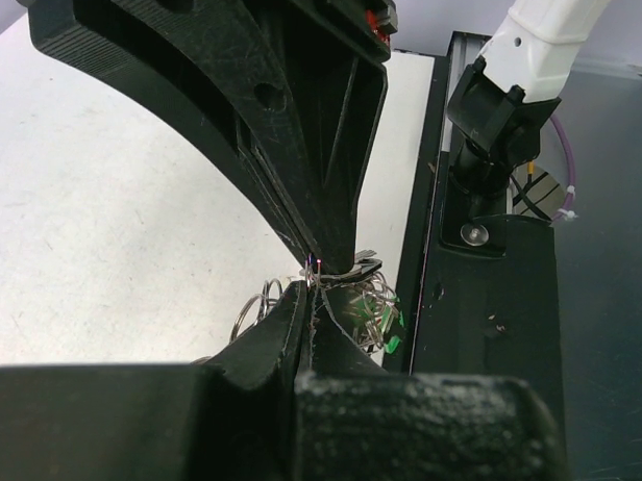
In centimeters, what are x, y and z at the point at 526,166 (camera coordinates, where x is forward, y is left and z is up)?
(48.2, -24.3, 8.8)

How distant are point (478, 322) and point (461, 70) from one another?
0.405 m

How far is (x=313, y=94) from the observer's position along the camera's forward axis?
5.28 inches

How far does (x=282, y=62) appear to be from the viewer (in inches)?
4.32

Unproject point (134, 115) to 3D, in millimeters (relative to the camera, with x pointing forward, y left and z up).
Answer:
(564, 256, 173)

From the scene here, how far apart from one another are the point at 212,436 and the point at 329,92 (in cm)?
12.0

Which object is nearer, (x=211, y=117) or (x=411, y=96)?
(x=211, y=117)

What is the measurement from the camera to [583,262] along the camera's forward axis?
1.408 ft

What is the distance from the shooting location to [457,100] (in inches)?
15.55

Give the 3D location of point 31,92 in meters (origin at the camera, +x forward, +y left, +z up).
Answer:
(0.594, 0.422, 0.216)

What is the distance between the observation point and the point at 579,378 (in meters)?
0.364

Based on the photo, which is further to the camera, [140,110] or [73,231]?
[140,110]

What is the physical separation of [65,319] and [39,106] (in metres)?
0.352

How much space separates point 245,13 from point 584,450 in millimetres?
404

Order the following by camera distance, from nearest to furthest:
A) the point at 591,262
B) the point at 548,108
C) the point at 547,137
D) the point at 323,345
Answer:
the point at 323,345, the point at 548,108, the point at 591,262, the point at 547,137

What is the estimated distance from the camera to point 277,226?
153mm

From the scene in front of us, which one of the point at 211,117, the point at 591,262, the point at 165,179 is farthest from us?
the point at 165,179

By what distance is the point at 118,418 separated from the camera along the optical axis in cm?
3.1

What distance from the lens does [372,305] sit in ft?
0.590

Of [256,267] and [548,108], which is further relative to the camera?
[256,267]

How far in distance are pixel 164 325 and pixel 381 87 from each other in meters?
0.332

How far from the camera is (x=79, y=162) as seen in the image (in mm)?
516

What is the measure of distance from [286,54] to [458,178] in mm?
394
